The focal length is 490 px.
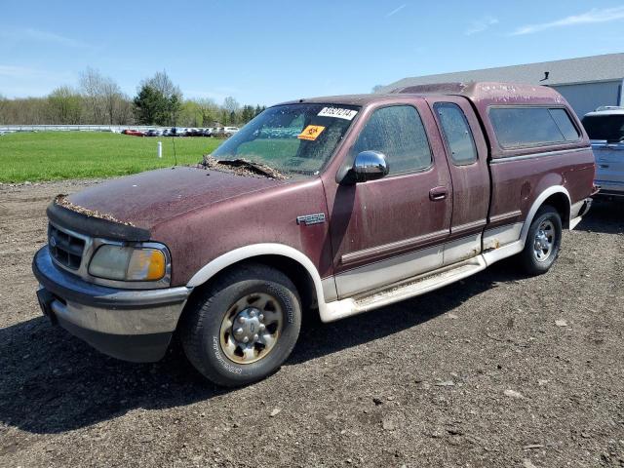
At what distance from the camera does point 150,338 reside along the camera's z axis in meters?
2.96

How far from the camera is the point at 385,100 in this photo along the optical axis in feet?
13.6

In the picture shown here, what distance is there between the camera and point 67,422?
9.68 ft

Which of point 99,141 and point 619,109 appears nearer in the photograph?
point 619,109

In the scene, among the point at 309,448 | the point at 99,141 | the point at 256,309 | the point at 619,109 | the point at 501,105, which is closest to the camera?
the point at 309,448

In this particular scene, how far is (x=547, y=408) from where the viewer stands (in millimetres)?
3096

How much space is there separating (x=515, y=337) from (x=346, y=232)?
175 centimetres

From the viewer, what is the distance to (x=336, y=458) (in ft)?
8.64

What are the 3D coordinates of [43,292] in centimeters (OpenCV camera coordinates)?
(-184, 40, 337)

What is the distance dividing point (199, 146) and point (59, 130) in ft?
160

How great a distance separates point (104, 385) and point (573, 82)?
38.5 m

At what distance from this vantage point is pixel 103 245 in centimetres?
295

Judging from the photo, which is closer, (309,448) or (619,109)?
(309,448)

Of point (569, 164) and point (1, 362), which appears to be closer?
point (1, 362)

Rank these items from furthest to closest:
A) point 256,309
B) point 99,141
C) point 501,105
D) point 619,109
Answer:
point 99,141 → point 619,109 → point 501,105 → point 256,309

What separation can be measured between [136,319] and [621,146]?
8.37 meters

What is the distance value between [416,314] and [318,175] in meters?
1.83

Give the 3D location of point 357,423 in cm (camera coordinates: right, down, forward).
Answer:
(27, 114, 295)

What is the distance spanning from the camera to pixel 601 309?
4.70 meters

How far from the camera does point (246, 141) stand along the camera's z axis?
14.5 ft

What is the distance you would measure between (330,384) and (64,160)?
2316 cm

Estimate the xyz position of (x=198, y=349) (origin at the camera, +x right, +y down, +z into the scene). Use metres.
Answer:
(-0.71, 0.72, 3.09)

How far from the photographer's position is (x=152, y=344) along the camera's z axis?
299 centimetres
